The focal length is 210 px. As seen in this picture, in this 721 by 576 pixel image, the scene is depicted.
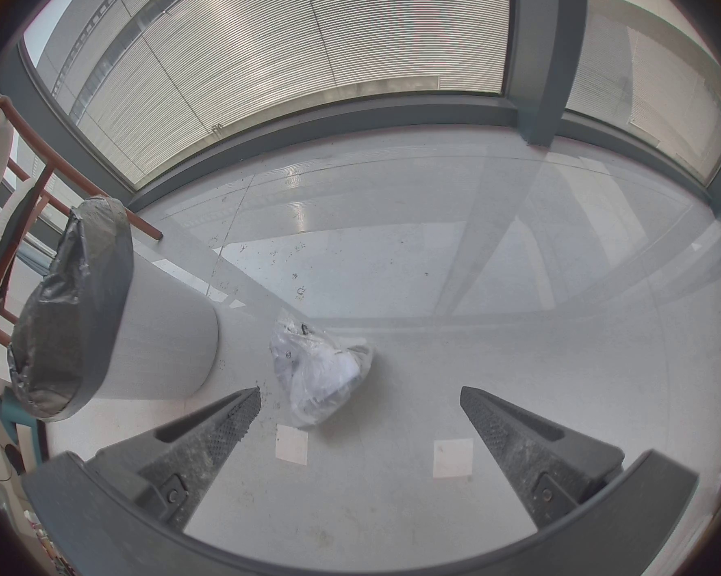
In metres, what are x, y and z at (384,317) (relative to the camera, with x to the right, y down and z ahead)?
(0.029, 0.036, 0.252)

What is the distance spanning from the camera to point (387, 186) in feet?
1.112

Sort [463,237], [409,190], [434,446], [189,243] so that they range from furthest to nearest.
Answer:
[189,243] > [409,190] > [463,237] > [434,446]

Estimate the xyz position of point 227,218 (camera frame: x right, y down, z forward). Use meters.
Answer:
(-0.289, -0.150, 0.401)

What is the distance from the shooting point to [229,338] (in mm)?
285

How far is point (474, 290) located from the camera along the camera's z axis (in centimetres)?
24.3

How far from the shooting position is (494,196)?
0.956 feet

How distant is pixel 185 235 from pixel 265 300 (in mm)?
353

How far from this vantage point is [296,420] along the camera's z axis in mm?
177

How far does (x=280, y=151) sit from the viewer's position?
0.463m

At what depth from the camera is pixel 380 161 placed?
370 mm

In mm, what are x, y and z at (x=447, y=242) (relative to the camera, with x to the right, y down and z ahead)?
(120, -63, 276)

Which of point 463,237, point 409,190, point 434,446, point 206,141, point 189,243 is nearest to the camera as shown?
point 434,446

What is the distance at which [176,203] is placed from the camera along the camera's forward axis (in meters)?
0.509

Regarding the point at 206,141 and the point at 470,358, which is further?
the point at 206,141

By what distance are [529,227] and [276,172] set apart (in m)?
0.507

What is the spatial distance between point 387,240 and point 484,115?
40.8 centimetres

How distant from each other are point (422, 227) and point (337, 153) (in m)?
0.270

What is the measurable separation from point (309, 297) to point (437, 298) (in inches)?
6.60

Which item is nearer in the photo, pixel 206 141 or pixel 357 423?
pixel 357 423

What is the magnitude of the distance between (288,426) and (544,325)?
1.107 ft

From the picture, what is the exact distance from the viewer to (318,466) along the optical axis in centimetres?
19.6

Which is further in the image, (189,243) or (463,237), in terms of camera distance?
(189,243)
